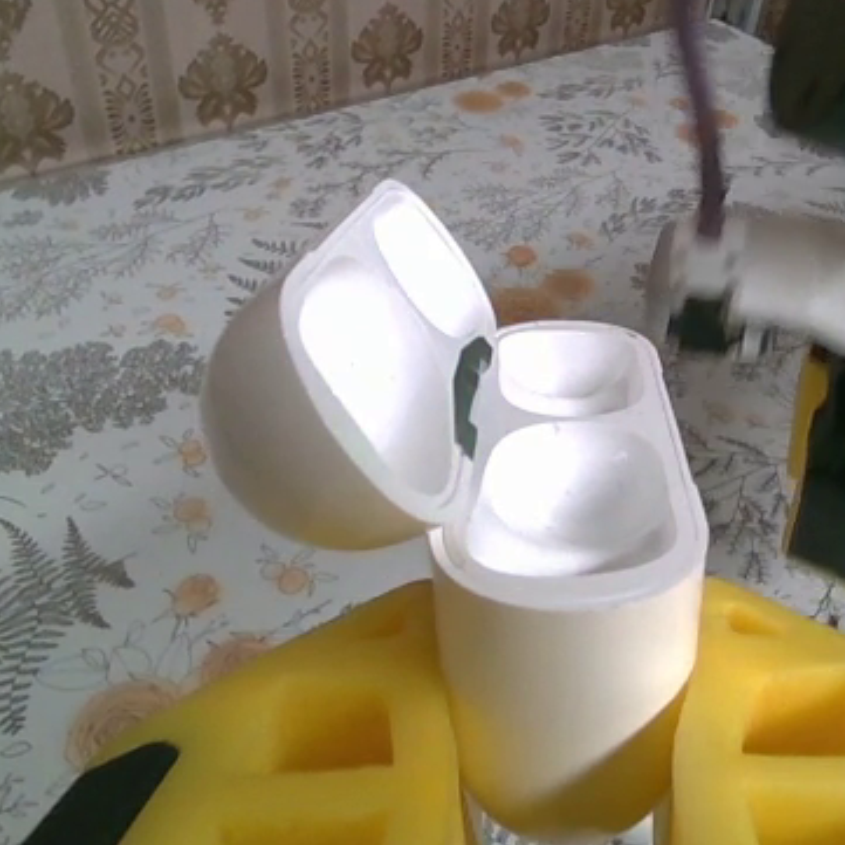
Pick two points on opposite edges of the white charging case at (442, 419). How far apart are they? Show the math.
Actual size ≈ 4.3 cm
Endpoints: (310, 253), (671, 707)
Size in pixels = √((671 − 310)² + (707 − 253)²) = 580 px
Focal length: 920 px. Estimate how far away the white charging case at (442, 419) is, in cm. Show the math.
Distance from the camera = focal length × actual size ÷ size in pixels = 920 × 4.3 ÷ 580 = 6.8 cm
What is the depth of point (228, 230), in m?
0.570
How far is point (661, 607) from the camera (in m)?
0.062
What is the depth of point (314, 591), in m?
0.378
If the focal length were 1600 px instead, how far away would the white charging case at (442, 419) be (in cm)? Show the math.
Distance from the camera = focal length × actual size ÷ size in pixels = 1600 × 4.3 ÷ 580 = 11.9 cm
